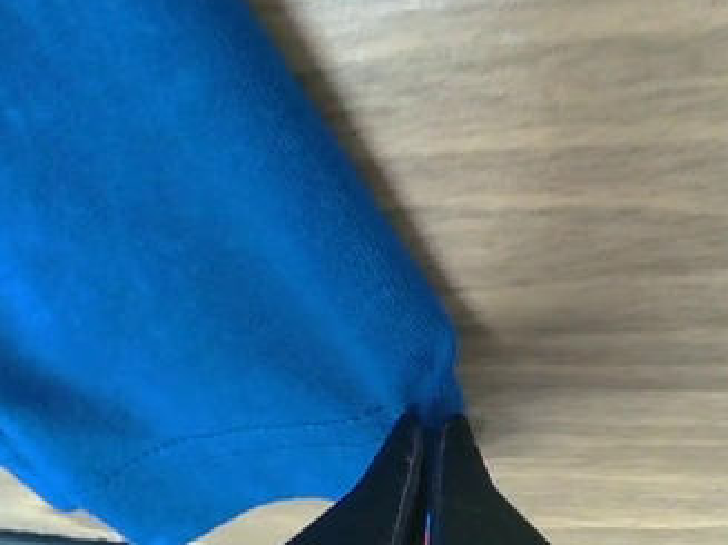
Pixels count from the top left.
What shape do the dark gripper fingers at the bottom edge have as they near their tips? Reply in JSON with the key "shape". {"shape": "tapered"}
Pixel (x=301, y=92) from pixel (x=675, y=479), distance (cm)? about 9.7 cm
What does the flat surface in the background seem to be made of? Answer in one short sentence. It seems to be made of wood or a wood-look material.
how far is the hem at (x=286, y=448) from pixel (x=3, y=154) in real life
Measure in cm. about 7.3 cm
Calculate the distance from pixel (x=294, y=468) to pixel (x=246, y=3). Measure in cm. about 9.8 cm
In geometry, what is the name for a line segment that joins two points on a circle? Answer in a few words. A chord
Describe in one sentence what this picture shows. A dark gripper pinches the corner of a piece of blue fabric with a stitched edge, lying on a light brown surface with a wood grain.
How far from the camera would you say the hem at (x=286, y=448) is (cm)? about 17.0 cm
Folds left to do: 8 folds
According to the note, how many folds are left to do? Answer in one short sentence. There are 8 folds left to do.
